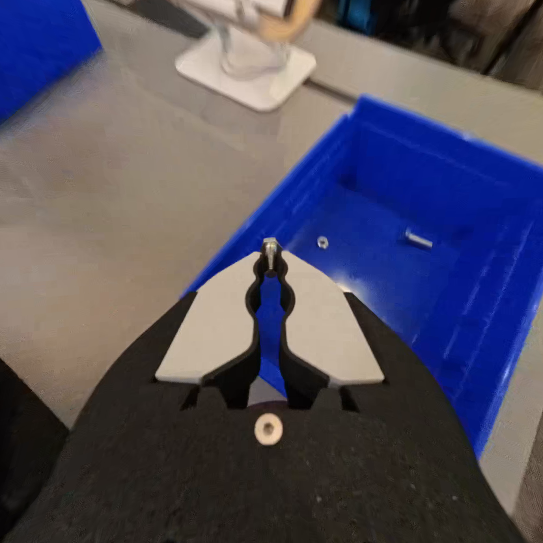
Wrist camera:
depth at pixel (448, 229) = 0.291 metres
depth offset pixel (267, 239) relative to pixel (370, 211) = -0.160 metres
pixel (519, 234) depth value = 0.214 metres
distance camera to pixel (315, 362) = 0.067 metres
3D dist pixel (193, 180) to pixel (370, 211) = 0.258 metres
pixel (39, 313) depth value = 0.277 metres
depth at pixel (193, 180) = 0.338 metres
